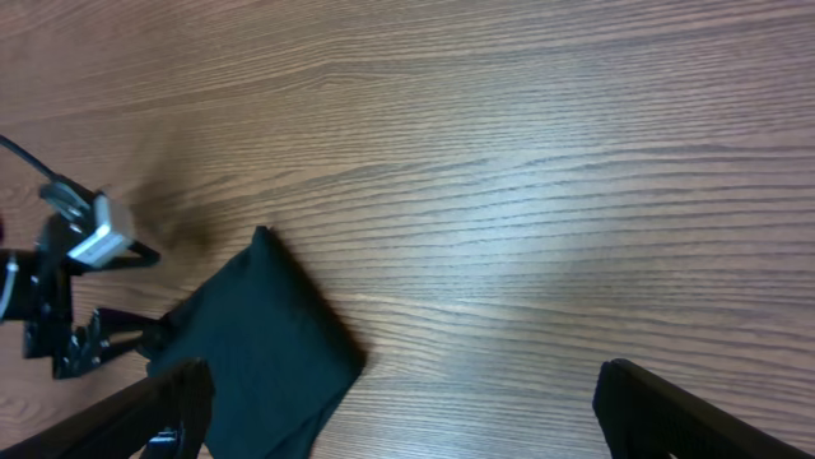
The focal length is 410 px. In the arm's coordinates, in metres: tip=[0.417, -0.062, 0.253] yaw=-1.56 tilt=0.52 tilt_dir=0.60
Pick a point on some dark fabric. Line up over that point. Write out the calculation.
Dark fabric: at (256, 320)
Going straight down, the gripper lands at: (501, 271)
Gap right in the image ≈ -0.226 m
Gap up in the image ≈ -0.054 m
Image right, in the arm's axes = (cos(yaw), sin(yaw)) = (cos(-1.56), sin(-1.56)) = (0.011, -1.000)
Image up, in the arm's axes = (-sin(yaw), cos(yaw)) = (1.000, 0.011)
Move = gap right × image right + gap up × image up = -0.226 × (0.011, -1.000) + (-0.054) × (1.000, 0.011) = (-0.056, 0.225) m
Goal = tip + move = (0.417, -0.062) + (-0.056, 0.225) = (0.361, 0.163) m
Distance to move = √((-0.056)² + 0.225²) = 0.232 m
Lined up before moving (within 0.02 m)? 0.232 ≥ 0.02, so no
